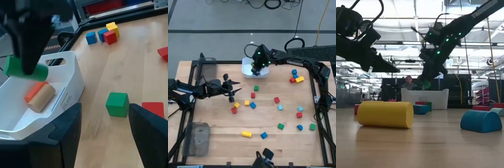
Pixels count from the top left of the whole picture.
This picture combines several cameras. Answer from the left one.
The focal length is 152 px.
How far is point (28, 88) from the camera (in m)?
0.36
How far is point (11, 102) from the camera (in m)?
0.31
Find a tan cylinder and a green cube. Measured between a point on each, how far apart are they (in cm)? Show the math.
Tan cylinder: at (41, 97), depth ≈ 31.9 cm
Green cube: at (117, 103), depth ≈ 24.0 cm
Offset in the image plane ≈ 14.7 cm
Depth offset = 31.9 − 24.0 = 7.9 cm
Total distance = √(offset in the image plane² + depth offset²) = √(14.7² + 7.9²) = 16.7 cm
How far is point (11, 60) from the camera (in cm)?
21.6
